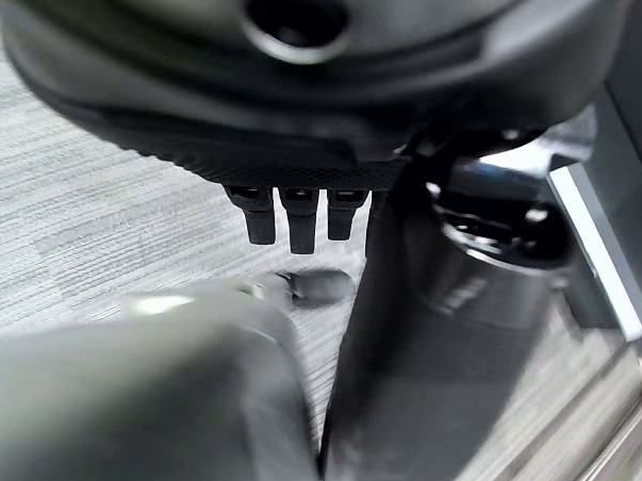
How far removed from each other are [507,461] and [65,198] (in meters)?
0.991

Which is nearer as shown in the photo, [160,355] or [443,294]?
[443,294]

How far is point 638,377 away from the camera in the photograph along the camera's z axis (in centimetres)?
81.7

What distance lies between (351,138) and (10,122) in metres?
0.721

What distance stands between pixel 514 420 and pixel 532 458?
0.095 meters

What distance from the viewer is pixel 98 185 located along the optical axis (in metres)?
0.566

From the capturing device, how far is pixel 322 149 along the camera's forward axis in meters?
0.068

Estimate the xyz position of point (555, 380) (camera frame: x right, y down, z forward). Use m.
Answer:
(0.565, 0.338, 0.742)

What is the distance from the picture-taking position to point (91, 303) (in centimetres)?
53.6

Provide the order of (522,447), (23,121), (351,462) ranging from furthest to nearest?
(522,447) → (23,121) → (351,462)

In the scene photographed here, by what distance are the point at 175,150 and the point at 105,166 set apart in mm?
604

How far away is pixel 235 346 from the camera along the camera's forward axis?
157mm

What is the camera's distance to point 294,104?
0.056 meters

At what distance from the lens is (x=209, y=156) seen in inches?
3.07

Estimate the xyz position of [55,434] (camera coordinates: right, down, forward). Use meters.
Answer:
(-0.096, 0.070, 0.121)

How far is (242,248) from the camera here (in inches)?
23.55

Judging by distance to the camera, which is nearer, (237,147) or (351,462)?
(237,147)

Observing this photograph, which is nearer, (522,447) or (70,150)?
(70,150)

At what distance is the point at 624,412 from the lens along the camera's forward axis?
2.569 feet

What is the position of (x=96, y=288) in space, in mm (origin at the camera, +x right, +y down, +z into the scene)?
(-359, 78, 542)

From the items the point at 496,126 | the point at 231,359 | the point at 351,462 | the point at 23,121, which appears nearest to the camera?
the point at 496,126

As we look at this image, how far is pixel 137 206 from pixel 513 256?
0.622 metres

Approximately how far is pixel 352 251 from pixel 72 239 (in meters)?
0.483
